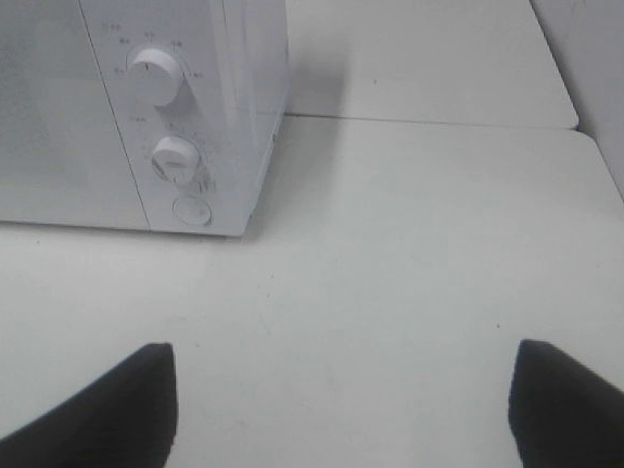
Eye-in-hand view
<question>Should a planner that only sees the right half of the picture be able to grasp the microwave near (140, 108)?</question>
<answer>No.</answer>
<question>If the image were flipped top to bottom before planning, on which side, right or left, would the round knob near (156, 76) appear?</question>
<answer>Left.</answer>
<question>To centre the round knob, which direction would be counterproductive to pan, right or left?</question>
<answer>Right.</answer>
